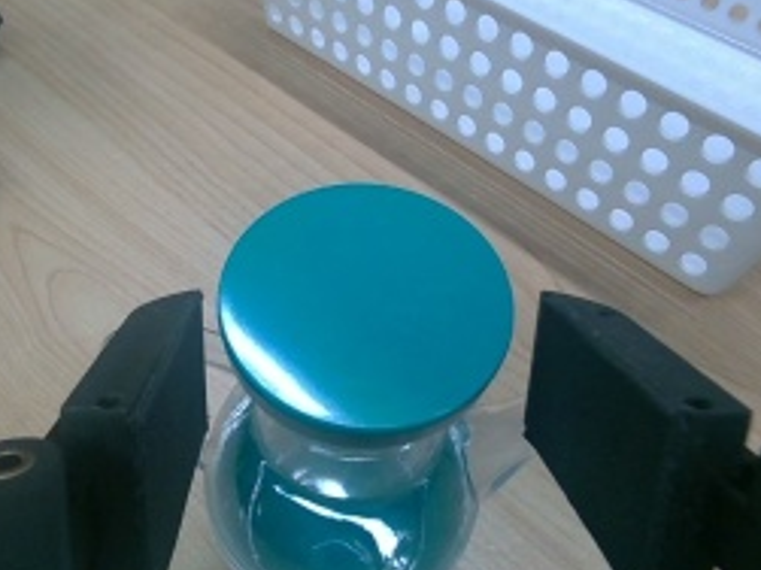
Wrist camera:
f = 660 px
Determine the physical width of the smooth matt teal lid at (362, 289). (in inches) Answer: 1.6 inches
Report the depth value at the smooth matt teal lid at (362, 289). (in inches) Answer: 3.8 inches
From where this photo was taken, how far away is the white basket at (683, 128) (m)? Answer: 0.196 meters
